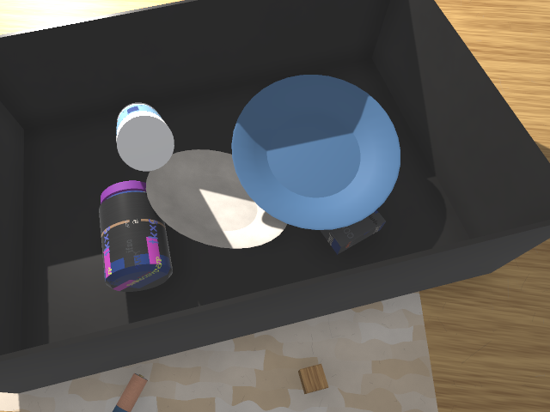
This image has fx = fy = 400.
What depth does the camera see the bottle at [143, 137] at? 417mm
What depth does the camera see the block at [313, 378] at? 451mm
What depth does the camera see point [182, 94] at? 653mm
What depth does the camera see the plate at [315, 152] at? 561mm
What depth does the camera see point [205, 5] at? 526mm
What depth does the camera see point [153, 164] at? 430mm
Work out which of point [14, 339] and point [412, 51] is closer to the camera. point [14, 339]
